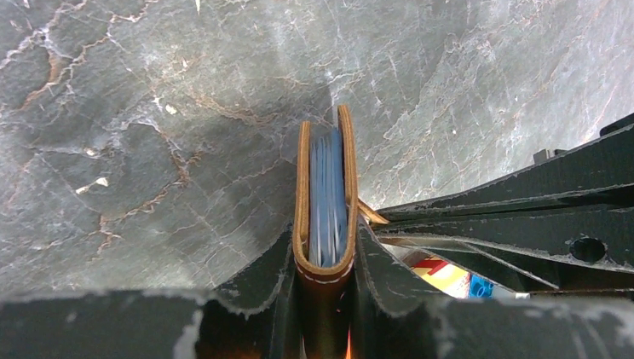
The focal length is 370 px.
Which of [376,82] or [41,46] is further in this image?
[376,82]

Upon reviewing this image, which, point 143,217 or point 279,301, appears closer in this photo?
point 279,301

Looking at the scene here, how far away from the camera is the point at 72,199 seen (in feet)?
0.38

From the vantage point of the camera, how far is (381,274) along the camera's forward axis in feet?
0.28

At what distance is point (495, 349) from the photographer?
0.03 meters

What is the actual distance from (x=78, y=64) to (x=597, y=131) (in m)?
0.46

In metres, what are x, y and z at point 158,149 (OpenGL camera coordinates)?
(-0.053, 0.010, -0.126)

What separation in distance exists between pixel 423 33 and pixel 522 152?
0.16 meters

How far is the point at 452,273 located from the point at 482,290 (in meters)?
0.06

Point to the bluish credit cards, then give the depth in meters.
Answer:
[329,199], 0.104 meters

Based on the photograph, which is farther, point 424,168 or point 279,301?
point 424,168

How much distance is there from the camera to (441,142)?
21.9 centimetres

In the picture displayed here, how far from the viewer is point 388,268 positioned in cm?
8.8

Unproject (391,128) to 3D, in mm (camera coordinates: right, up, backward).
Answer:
(39, 26, -189)

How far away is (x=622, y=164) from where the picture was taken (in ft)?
0.36

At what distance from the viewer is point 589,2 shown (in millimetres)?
277

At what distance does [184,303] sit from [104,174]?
0.333 feet

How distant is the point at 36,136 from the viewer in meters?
0.11
